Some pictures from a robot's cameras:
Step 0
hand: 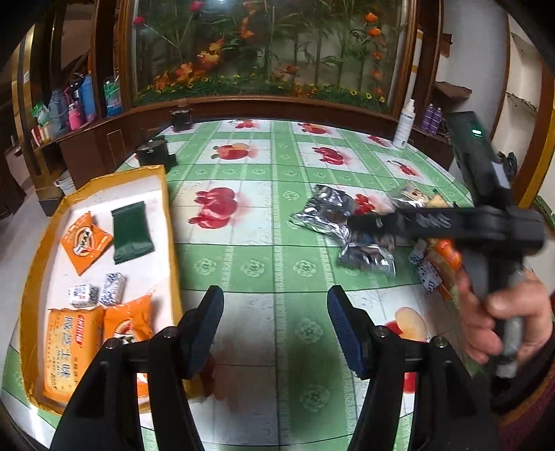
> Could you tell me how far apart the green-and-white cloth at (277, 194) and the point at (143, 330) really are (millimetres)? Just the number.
241
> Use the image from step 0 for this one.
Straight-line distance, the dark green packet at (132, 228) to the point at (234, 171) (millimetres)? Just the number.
192
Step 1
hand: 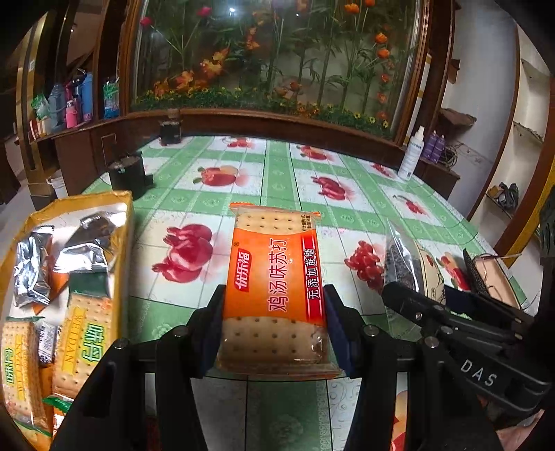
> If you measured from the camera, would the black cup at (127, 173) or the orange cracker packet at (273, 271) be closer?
orange cracker packet
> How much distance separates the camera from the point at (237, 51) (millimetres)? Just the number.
834
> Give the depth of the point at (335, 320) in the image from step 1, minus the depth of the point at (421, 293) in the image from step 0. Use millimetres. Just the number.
-105
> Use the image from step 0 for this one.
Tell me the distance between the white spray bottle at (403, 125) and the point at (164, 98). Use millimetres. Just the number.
1273
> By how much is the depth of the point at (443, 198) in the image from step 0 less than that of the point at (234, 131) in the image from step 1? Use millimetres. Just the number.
838
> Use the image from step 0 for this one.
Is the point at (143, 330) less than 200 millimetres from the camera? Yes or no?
yes
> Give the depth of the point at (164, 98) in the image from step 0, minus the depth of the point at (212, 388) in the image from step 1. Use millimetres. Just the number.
864
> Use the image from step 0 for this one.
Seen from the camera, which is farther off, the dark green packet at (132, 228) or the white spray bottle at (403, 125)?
white spray bottle
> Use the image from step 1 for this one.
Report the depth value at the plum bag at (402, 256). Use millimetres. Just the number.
136
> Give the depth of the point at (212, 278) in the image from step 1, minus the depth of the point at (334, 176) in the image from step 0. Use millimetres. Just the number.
-162
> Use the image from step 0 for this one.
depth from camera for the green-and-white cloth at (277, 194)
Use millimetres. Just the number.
303
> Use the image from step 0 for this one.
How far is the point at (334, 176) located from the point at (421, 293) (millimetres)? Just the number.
241
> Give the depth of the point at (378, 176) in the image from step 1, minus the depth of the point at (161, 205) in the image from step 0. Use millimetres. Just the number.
234
